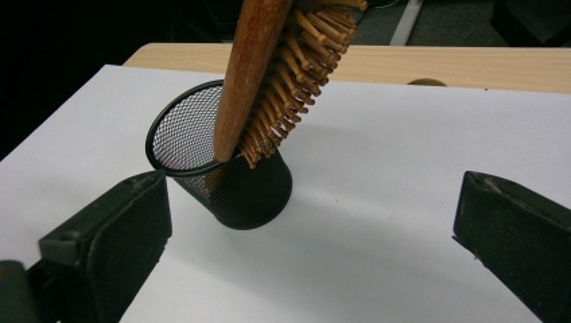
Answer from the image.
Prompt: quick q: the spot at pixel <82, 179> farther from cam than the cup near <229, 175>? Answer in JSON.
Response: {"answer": true}

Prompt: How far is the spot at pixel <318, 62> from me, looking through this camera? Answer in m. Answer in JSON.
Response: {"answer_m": 0.10}

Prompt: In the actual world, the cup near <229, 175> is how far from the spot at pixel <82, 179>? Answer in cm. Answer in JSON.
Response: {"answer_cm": 27}

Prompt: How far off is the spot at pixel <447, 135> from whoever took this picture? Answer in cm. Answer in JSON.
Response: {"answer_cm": 26}

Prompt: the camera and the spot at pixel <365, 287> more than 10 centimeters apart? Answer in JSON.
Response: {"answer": true}

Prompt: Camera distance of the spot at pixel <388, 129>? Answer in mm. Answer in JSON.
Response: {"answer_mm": 279}

